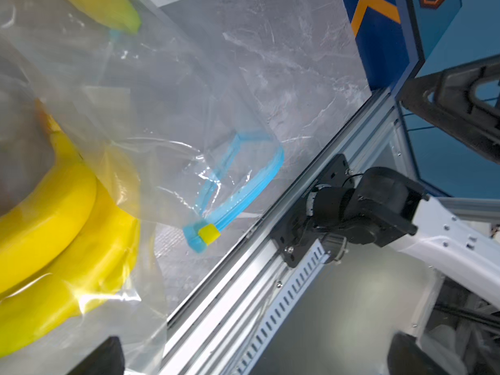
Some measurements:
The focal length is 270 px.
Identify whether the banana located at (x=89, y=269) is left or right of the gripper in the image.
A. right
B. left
B
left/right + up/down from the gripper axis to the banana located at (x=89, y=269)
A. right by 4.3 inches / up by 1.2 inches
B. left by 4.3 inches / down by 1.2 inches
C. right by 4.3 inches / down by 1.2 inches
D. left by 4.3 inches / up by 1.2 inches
B
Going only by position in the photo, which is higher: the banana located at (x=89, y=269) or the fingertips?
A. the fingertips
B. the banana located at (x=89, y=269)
B
